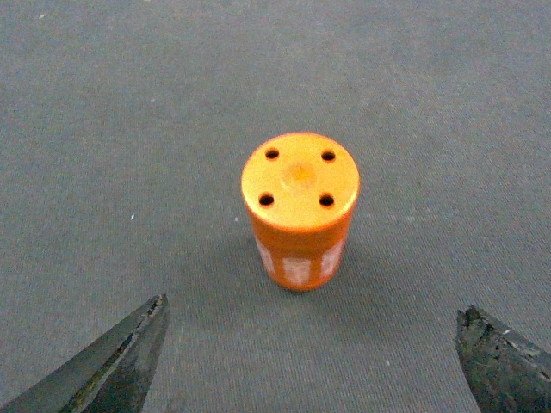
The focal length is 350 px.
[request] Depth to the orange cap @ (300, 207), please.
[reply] 12.0 centimeters
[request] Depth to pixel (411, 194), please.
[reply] 21.1 centimeters
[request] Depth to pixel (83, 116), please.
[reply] 25.8 centimeters
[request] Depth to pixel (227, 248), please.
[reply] 19.9 centimeters
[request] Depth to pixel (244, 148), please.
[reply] 23.4 centimeters
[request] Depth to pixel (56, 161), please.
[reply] 23.8 centimeters
